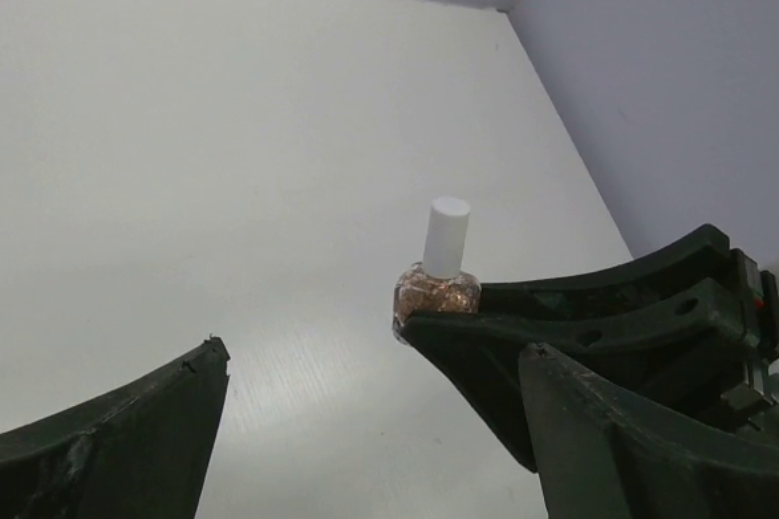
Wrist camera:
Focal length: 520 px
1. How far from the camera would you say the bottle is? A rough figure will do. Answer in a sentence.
It's about 214 mm away.
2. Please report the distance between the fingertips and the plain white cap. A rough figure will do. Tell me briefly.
74 mm away.
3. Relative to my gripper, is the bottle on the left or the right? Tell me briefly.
Right for the bottle.
